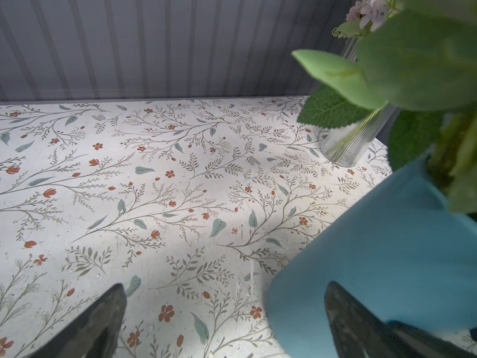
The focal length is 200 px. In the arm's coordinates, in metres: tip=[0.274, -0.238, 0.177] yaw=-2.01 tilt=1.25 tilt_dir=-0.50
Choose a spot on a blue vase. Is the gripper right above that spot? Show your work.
Blue vase: at (417, 261)
Going straight down, the gripper lands at: (193, 349)
Gap right in the image ≈ 0.094 m
Gap up in the image ≈ 0.011 m
Image right, in the arm's axes = (cos(yaw), sin(yaw)) = (cos(-2.01), sin(-2.01)) = (-0.425, -0.905)
Image up, in the arm's axes = (-sin(yaw), cos(yaw)) = (0.905, -0.425)
Move = gap right × image right + gap up × image up = 0.094 × (-0.425, -0.905) + 0.011 × (0.905, -0.425) = (-0.030, -0.090) m
Goal = tip + move = (0.274, -0.238) + (-0.030, -0.090) = (0.244, -0.328) m
Length of the move = √((-0.030)² + (-0.090)²) = 0.095 m
Lined up (within 0.02 m)? 0.095 ≥ 0.02, so no
